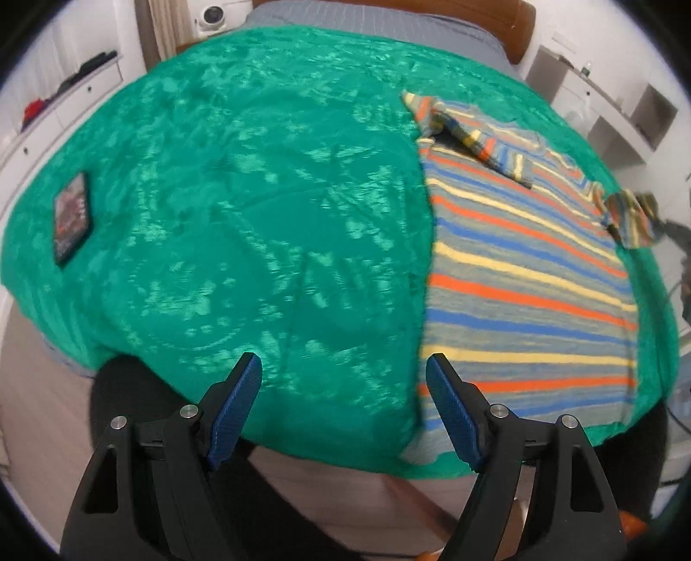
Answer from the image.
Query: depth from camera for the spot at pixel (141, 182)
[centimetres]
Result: approx. 21.8 centimetres
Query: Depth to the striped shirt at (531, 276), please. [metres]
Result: approx. 0.208 metres
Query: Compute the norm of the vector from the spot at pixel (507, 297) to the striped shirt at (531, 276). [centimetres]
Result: approx. 4.5 centimetres
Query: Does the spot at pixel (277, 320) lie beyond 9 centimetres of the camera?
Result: yep
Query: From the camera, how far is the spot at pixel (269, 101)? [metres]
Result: approx. 0.300 metres
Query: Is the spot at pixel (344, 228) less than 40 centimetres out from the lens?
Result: yep
